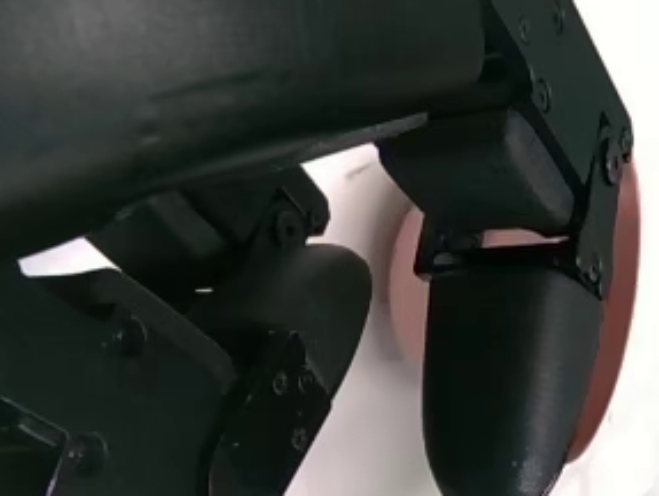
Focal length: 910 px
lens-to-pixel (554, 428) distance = 0.128 m
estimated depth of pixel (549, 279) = 0.128 m
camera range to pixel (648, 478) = 0.609 m
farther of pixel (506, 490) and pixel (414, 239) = pixel (414, 239)
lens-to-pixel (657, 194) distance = 0.505 m
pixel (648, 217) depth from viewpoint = 0.506 m
